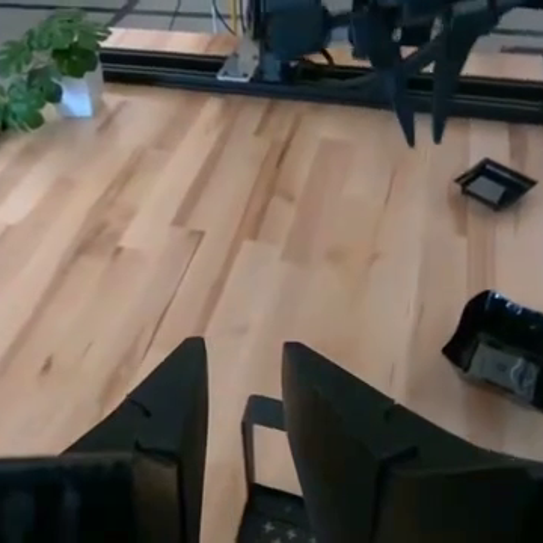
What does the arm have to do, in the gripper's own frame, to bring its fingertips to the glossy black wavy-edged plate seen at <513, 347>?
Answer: Right by 24.9 centimeters, then down by 14.1 centimeters, then forward by 26.8 centimeters.
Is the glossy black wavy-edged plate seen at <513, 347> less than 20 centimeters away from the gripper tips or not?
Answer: No.
